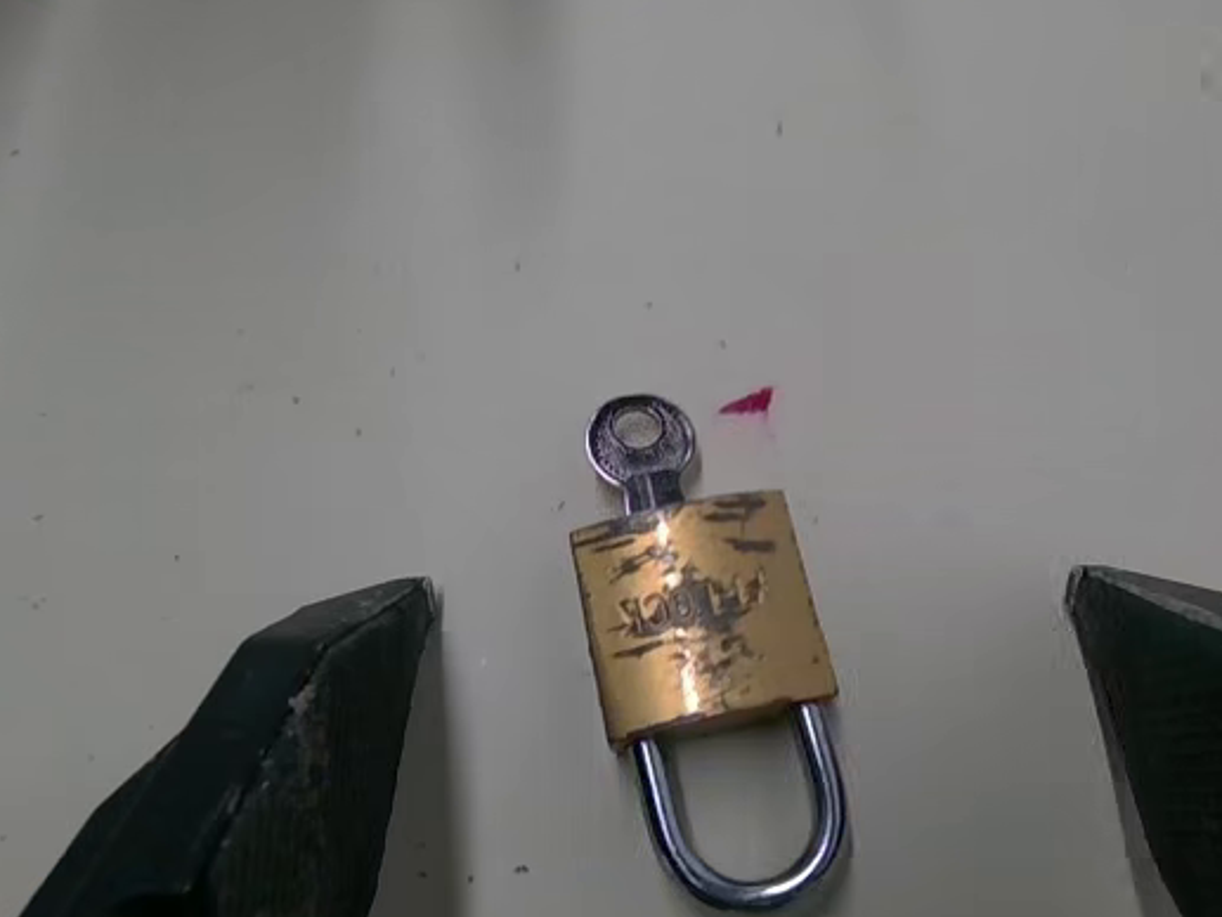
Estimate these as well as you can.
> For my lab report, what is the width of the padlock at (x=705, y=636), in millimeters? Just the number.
23
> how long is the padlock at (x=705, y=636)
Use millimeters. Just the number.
57
